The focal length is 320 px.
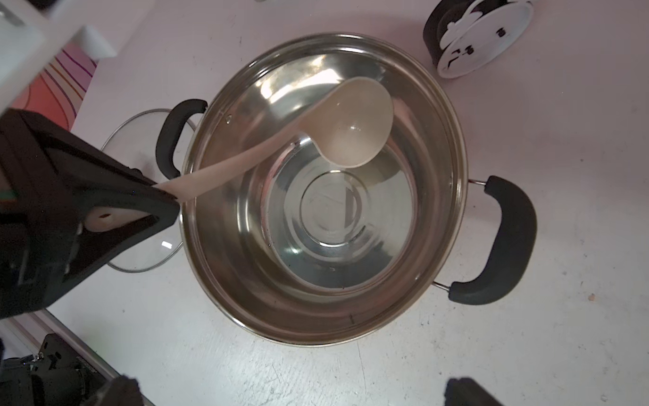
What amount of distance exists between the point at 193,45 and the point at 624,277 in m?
0.61

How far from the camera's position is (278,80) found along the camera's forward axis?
1.125 ft

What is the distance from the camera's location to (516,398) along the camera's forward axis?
0.989 ft

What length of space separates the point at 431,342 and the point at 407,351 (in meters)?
0.03

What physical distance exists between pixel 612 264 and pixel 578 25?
227 mm

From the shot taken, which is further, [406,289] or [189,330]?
[189,330]

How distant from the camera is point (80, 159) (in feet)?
0.42

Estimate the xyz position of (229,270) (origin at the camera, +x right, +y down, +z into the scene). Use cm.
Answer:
(-9.9, 6.5, 31.7)

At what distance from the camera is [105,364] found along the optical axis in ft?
1.44

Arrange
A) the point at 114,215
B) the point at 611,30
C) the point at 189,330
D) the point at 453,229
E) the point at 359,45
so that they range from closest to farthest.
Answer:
the point at 114,215, the point at 453,229, the point at 359,45, the point at 611,30, the point at 189,330

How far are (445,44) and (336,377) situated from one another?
33.5 cm

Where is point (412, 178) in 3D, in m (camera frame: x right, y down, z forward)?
(0.094, -0.025, 0.356)

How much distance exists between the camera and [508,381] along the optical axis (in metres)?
0.31

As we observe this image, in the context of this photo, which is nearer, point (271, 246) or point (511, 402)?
point (511, 402)

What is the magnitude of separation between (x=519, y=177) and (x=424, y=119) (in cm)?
12.8

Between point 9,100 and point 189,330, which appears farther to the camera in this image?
point 189,330

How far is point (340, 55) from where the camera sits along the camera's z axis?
12.08 inches

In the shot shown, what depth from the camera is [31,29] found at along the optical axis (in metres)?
0.08

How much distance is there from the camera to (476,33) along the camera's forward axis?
0.32 m

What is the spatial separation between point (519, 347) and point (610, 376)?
0.216 ft

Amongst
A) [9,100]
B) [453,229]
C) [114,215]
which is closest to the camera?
[9,100]

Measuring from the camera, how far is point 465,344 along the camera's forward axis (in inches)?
12.65

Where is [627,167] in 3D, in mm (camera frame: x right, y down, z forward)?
(277, -30, 318)
